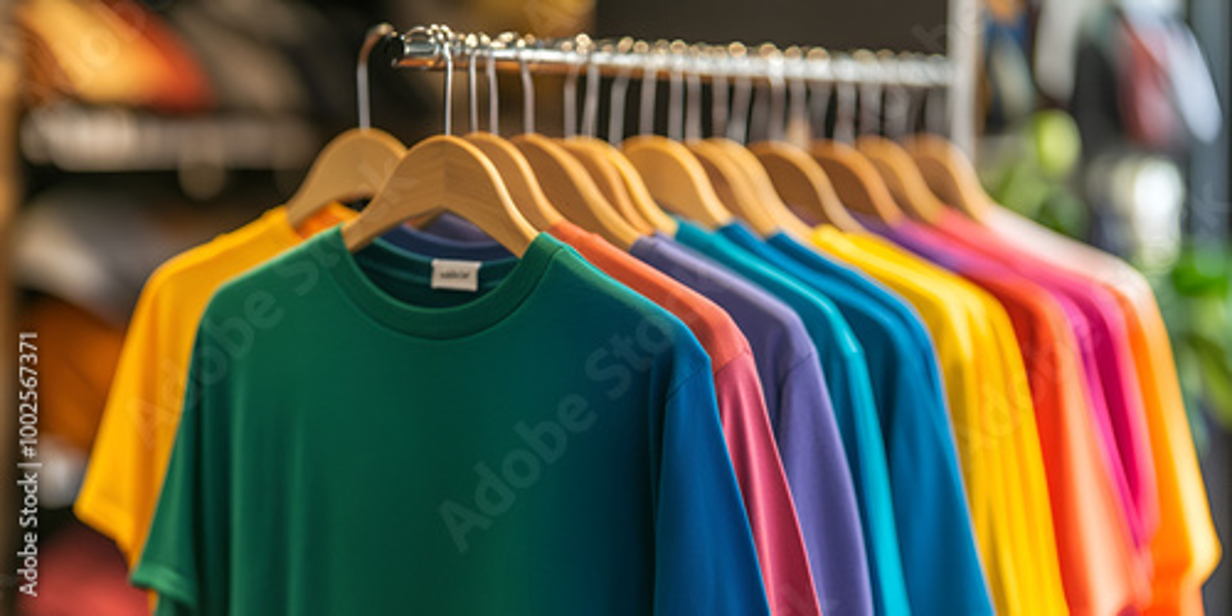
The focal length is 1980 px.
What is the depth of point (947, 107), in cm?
271.0
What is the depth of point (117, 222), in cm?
314.6
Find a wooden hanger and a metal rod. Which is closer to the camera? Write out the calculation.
Wooden hanger: at (442, 193), depth ≈ 189.7 cm
Metal rod: at (671, 62), depth ≈ 224.1 cm
Depths: 189.7 < 224.1
Closer: wooden hanger
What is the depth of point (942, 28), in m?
2.664
